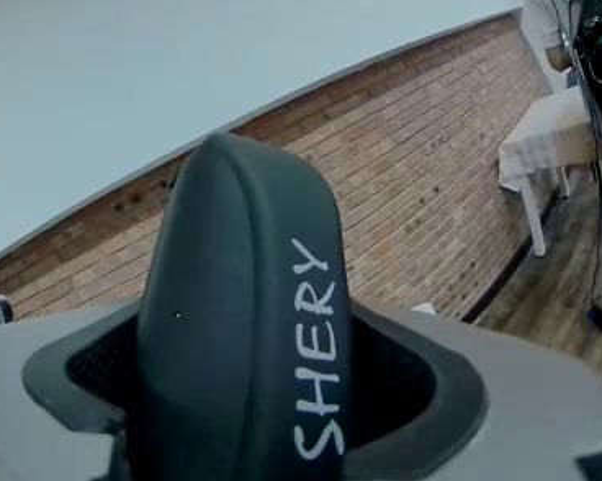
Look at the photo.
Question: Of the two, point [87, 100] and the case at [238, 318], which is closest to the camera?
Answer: The case at [238, 318]

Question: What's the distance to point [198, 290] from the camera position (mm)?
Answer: 71 mm

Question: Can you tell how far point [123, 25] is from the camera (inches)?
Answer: 20.3 in

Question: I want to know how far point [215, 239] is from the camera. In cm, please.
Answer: 7.6 cm

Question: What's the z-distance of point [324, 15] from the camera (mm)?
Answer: 745 mm

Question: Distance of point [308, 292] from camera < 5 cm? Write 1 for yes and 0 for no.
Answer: 0

